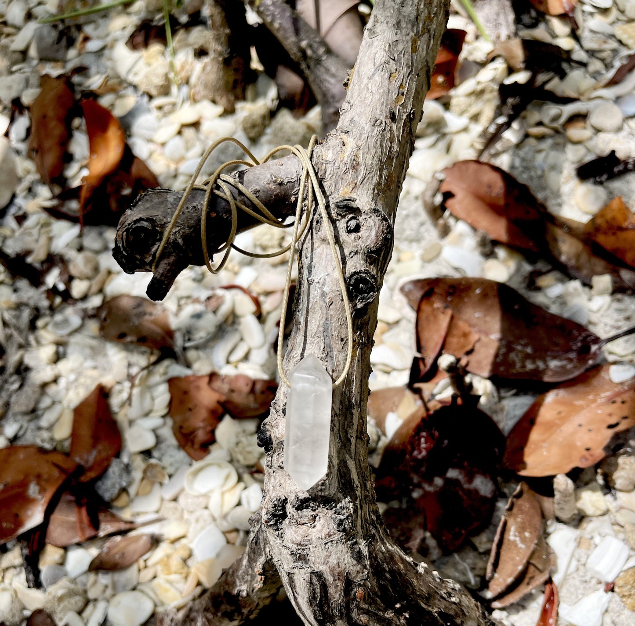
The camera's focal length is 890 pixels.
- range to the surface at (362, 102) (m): 0.272
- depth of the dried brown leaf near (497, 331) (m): 0.334
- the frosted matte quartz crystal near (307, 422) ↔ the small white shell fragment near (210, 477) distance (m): 0.114
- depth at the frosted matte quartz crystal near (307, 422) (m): 0.229
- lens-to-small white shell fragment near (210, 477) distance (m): 0.331
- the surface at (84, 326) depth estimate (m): 0.372
